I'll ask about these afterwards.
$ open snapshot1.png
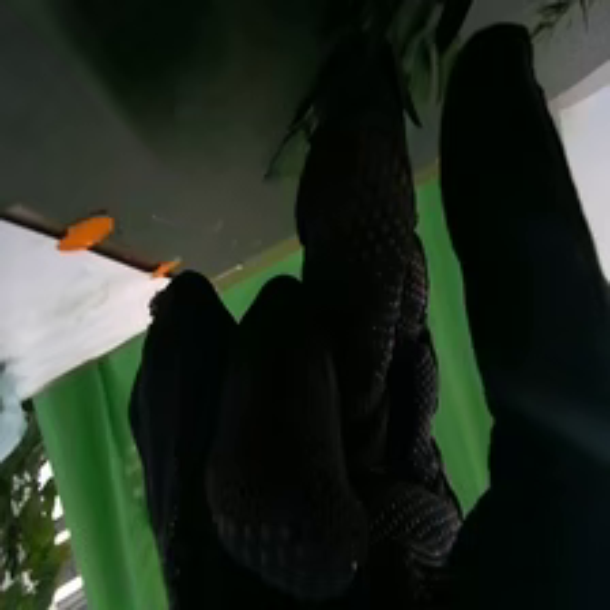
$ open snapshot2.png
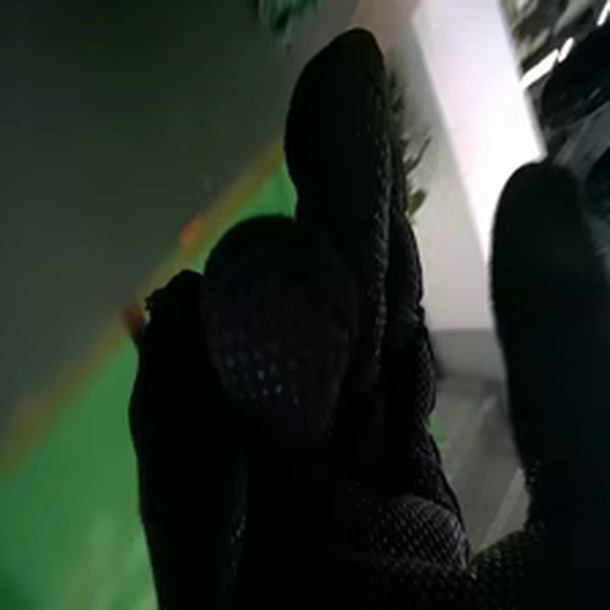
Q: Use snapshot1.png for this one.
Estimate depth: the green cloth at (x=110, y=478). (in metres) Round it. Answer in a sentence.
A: The estimated depth of the green cloth at (x=110, y=478) from the camera is 1.3 metres.
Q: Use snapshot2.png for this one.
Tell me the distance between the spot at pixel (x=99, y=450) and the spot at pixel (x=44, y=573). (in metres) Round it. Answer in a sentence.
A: The estimated distance from the spot at pixel (x=44, y=573) to the spot at pixel (x=99, y=450) is 0.3 metres.
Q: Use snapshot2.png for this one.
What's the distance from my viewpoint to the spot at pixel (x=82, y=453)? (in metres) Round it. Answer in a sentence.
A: Looking through the camera, the spot at pixel (x=82, y=453) is about 1.1 metres away.
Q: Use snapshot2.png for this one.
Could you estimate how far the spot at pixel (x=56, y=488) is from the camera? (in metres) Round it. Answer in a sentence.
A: The spot at pixel (x=56, y=488) is at a depth of 1.1 metres.
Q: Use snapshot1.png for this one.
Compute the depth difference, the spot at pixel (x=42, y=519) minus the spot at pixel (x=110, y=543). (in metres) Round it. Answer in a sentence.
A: The offset in depth of the spot at pixel (x=42, y=519) relative to the spot at pixel (x=110, y=543) is 1.2 metres.
